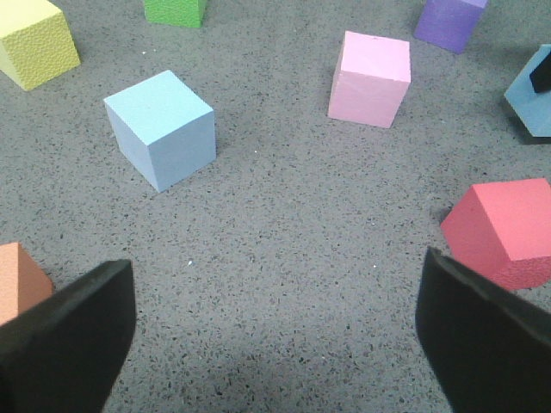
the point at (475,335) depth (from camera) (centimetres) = 8.1
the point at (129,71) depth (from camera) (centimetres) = 43.3
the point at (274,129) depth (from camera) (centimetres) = 40.4
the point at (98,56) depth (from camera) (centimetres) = 44.3
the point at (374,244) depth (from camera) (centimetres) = 34.0
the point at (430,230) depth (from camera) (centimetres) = 35.3
